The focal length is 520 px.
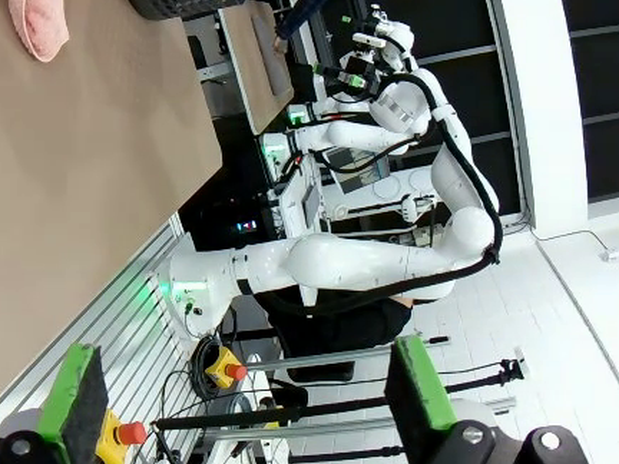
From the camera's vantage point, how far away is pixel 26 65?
56.3 centimetres

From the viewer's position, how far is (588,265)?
3.66m

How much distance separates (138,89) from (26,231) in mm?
427

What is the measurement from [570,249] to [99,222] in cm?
414.1

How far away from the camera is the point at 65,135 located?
633 millimetres

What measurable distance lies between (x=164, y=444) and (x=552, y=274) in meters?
3.59

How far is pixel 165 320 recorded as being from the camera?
3.671 feet

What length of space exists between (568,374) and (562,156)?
7.922ft

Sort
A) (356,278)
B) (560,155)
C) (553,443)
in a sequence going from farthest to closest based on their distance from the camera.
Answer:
(560,155)
(356,278)
(553,443)

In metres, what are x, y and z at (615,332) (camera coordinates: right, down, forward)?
(1.901, 0.631, 2.803)

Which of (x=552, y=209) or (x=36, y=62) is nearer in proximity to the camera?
(x=36, y=62)

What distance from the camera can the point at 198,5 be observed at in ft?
3.03

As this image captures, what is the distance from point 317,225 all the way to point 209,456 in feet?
6.20

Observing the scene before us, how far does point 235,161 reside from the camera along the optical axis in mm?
2300

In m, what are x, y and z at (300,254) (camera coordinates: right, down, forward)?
(-0.019, 0.047, 1.105)

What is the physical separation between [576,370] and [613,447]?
2.221 ft

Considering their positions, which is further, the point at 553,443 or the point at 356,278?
the point at 356,278

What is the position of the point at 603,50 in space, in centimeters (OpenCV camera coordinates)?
(275.3, -160.3, 406.7)

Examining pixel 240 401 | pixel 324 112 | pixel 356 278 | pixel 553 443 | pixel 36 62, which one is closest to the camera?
pixel 553 443

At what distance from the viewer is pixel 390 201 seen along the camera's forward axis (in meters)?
3.39

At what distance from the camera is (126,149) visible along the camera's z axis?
800mm

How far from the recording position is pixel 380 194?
3400 mm

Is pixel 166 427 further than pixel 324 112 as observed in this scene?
No
